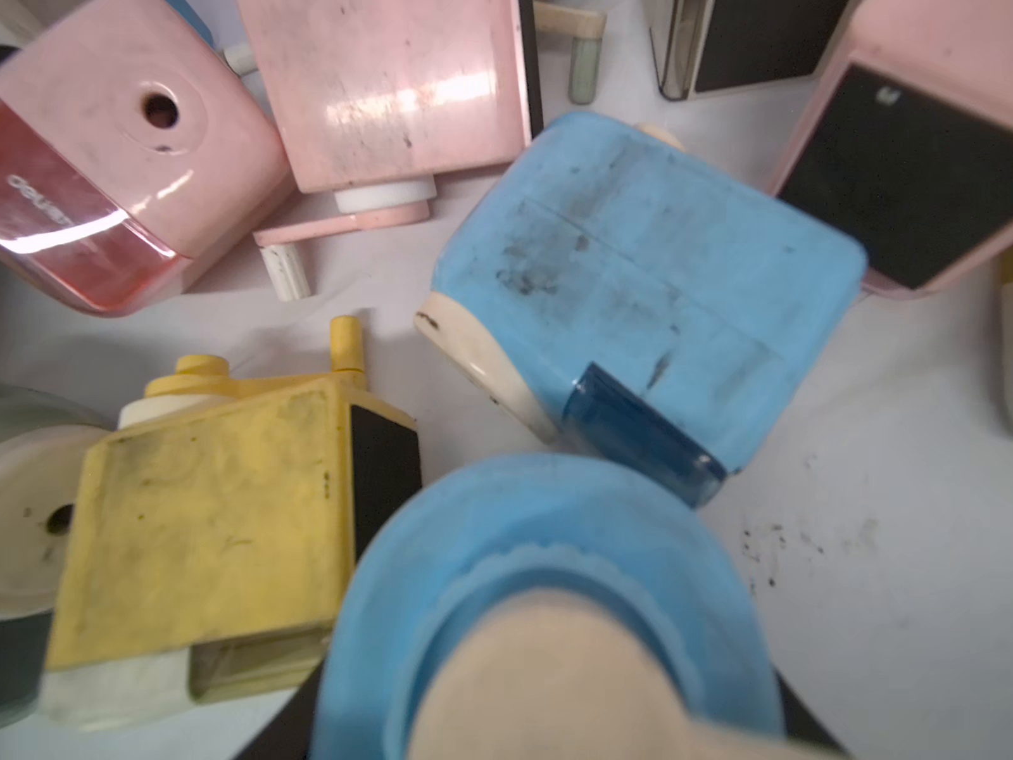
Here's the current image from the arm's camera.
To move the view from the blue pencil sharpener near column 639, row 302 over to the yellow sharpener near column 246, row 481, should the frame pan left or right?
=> left
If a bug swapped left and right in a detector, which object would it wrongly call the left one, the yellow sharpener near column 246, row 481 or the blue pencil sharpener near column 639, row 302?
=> the blue pencil sharpener
